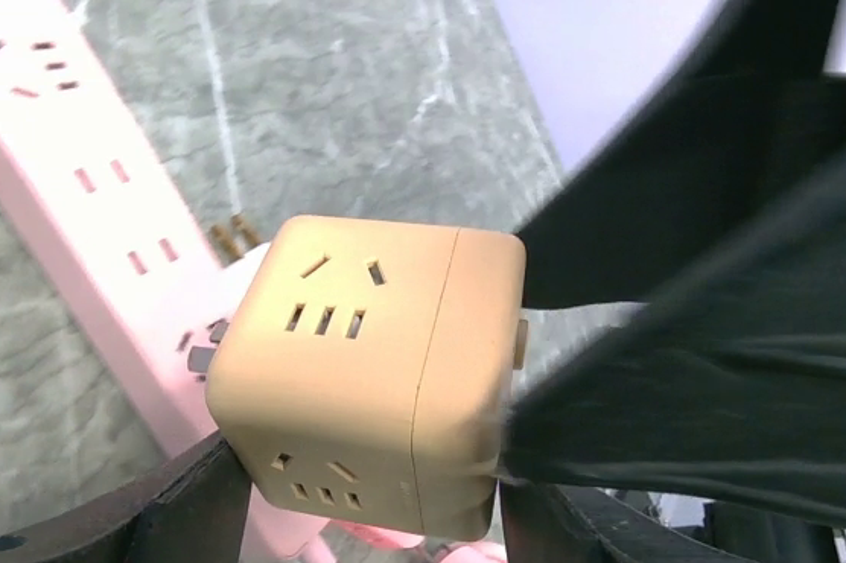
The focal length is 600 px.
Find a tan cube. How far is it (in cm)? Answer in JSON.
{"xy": [358, 365], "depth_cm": 10.9}
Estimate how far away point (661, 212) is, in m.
0.141
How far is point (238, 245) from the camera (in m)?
0.252
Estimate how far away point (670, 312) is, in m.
0.078
